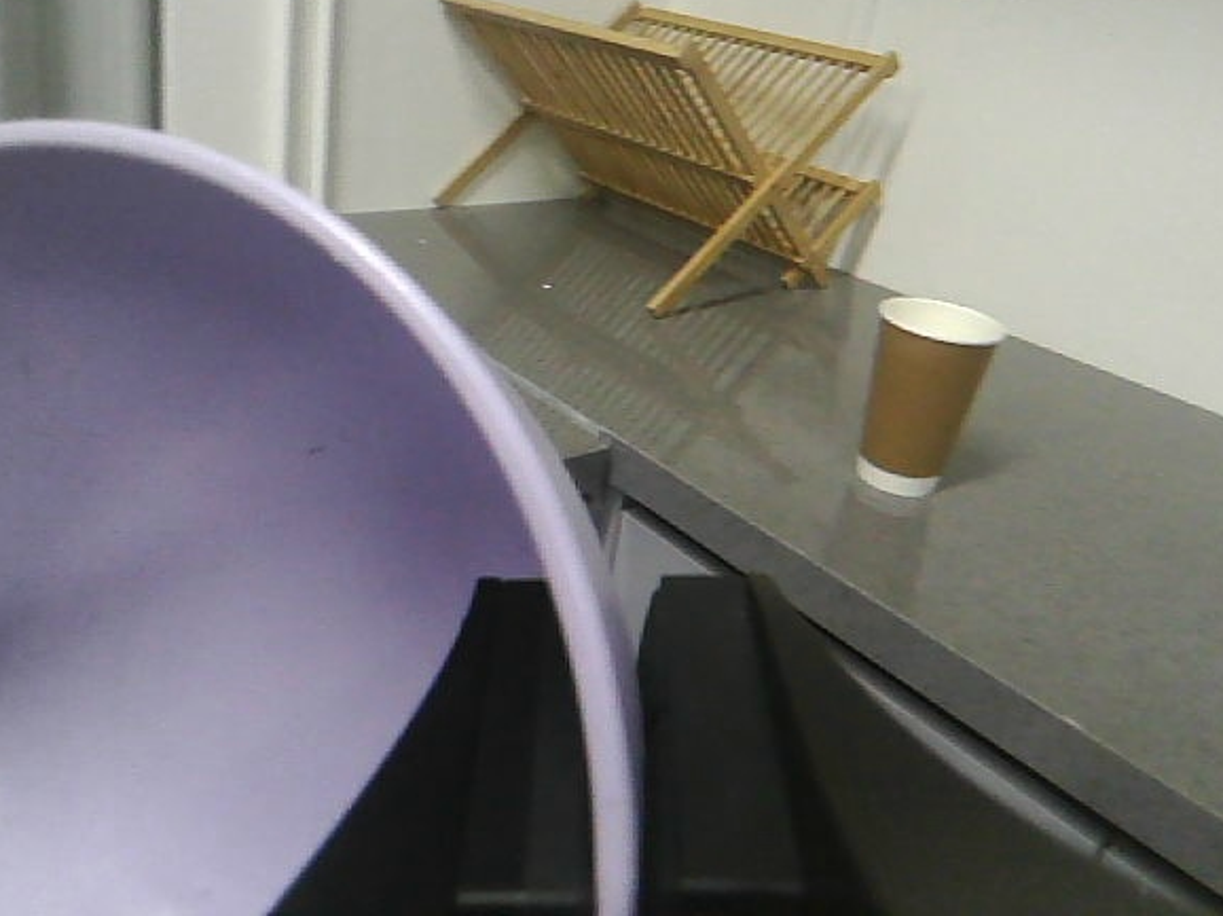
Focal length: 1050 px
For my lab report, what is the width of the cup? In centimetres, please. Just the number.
7.0
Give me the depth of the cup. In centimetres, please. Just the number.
72.0
